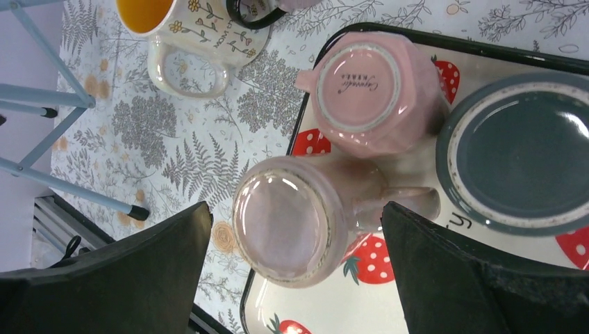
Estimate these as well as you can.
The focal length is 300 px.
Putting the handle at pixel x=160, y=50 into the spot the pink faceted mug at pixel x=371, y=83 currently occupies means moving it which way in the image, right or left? Right
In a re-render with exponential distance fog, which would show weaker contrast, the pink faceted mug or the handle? The handle
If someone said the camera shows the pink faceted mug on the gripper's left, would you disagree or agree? Disagree
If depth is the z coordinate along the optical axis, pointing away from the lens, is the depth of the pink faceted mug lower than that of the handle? Yes
